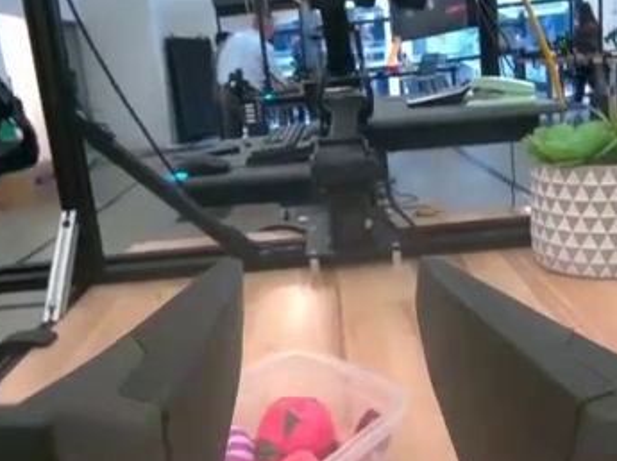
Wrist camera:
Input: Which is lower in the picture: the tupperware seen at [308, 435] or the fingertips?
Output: In the picture, the tupperware seen at [308, 435] appears lower than the fingertips.
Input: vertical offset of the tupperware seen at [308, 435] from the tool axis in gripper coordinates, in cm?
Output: Shift 21.8cm down.
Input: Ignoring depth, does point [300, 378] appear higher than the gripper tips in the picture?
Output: No.
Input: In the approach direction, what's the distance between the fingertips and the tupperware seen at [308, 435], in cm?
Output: That'd be 18.2cm.
